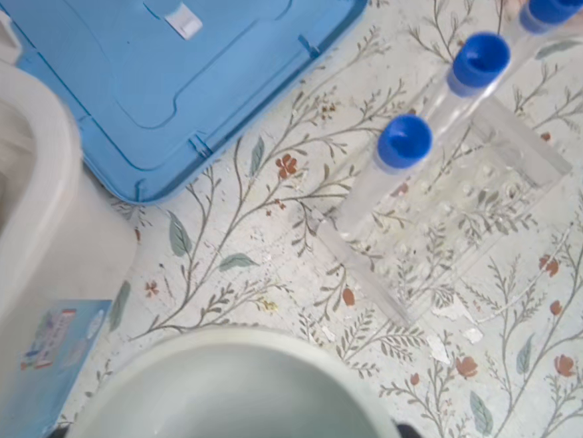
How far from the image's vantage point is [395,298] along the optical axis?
30.7cm

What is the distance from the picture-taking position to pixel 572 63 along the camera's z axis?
0.339 metres

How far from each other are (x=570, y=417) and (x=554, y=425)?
11 mm

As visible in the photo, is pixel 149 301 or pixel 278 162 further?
pixel 278 162

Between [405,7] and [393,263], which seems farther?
[405,7]

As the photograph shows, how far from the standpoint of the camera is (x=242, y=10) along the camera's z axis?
33.7 centimetres

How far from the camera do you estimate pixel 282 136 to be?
327 millimetres

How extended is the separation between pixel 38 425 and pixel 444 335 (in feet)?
0.825

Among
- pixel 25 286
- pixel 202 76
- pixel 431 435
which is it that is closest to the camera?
pixel 25 286

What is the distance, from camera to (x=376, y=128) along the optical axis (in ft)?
1.080

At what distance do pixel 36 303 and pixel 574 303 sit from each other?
0.312 meters

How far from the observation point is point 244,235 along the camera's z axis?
12.31 inches

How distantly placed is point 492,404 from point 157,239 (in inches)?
9.24

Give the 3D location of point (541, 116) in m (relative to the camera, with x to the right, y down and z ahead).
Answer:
(0.168, -0.067, 0.333)

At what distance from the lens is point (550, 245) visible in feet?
1.040

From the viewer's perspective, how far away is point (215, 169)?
32.1cm

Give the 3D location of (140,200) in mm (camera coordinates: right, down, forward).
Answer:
(-109, -13, 309)

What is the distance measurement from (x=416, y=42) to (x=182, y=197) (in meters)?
0.202

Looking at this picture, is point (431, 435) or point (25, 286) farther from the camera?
point (431, 435)

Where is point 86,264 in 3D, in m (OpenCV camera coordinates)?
(-0.106, 0.022, 0.219)

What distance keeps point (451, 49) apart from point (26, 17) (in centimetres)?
33.2

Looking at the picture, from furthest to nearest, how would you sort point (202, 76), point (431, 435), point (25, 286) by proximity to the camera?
point (202, 76) > point (431, 435) > point (25, 286)

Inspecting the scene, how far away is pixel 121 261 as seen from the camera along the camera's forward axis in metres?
0.274
